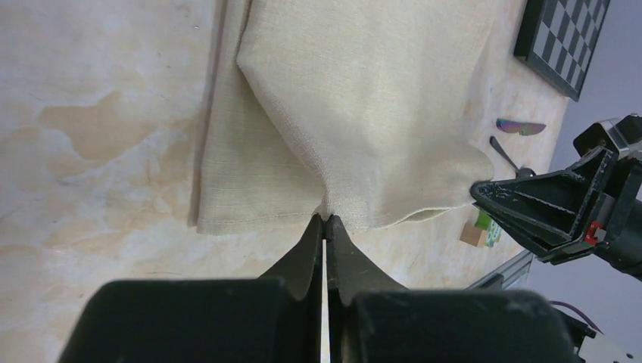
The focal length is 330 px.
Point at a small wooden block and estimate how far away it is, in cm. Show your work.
Position in the image: (473, 236)
Endpoints: (463, 231), (485, 240)
Size in the image = √((485 - 463)² + (240 - 231)²) = 24 px
Real size ≈ 3.1 cm
Depth = focal length · real size / size in the image = 330 · 3.1 / 24 = 42.6 cm
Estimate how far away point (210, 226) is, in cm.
19.2
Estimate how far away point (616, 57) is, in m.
0.616
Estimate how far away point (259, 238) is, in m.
0.220
